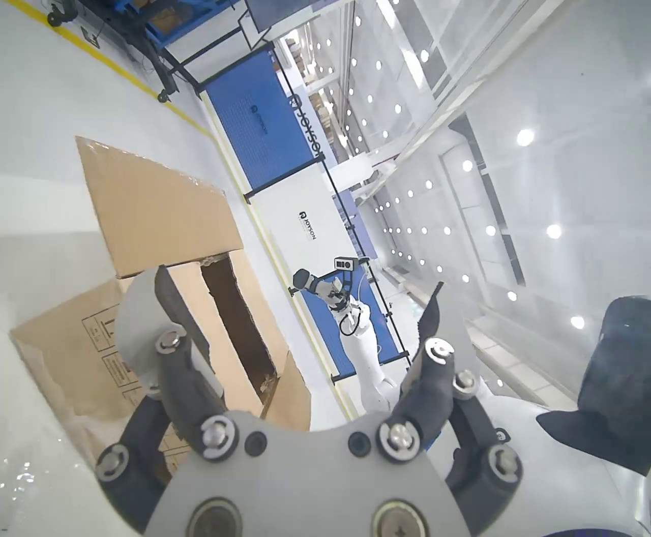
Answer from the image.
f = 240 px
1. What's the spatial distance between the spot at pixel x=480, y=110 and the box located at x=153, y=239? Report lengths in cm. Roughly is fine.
Approx. 592 centimetres
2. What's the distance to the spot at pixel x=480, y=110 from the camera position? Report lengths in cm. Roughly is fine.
Approx. 421 centimetres
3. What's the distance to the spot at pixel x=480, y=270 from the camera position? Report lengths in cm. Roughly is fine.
Approx. 563 centimetres
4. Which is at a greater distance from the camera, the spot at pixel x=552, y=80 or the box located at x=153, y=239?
The spot at pixel x=552, y=80
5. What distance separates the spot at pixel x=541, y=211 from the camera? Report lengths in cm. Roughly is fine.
Approx. 387 centimetres
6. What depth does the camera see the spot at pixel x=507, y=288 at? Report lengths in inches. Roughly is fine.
Approx. 201 inches
